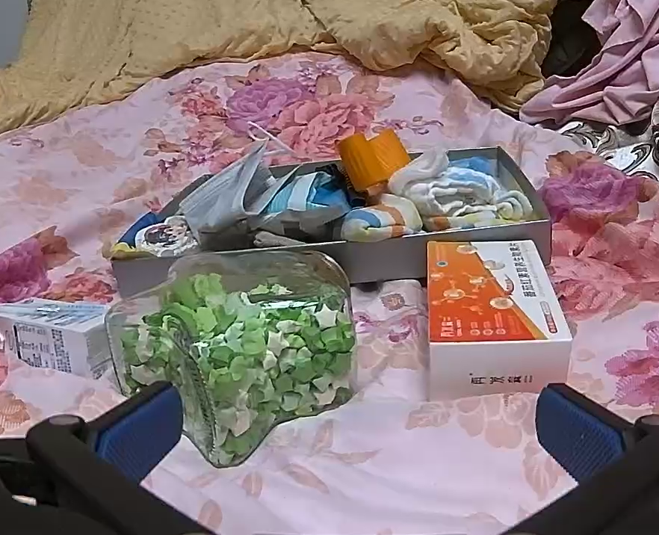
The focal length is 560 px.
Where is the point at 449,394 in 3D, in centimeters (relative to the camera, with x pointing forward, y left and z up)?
(28.0, -6.2, -6.7)

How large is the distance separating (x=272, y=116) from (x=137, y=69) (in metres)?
0.29

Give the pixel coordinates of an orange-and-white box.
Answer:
(492, 318)

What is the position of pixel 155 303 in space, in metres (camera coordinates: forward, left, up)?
(0.325, 0.106, -0.022)

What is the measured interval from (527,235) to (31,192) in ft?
1.68

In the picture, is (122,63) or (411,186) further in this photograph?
(122,63)

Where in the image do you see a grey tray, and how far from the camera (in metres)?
[388, 261], 0.392 metres

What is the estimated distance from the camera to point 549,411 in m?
0.12

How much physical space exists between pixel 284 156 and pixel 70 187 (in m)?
0.28

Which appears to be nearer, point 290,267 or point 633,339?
point 633,339

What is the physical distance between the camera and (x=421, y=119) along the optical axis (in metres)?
0.76

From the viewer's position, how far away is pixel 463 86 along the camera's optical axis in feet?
2.50

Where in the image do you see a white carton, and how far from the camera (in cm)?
(54,333), 32.2 cm

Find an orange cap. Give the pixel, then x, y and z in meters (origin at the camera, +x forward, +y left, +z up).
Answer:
(373, 159), at (0.412, -0.033, 0.081)

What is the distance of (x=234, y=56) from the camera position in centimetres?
86.0

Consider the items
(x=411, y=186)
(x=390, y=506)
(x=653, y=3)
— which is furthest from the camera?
(x=653, y=3)

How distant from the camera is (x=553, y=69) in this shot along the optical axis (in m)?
0.83

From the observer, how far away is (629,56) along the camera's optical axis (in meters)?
0.55

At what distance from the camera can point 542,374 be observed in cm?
26.8

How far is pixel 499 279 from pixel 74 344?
264 millimetres

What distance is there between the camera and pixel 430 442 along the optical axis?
0.816 ft
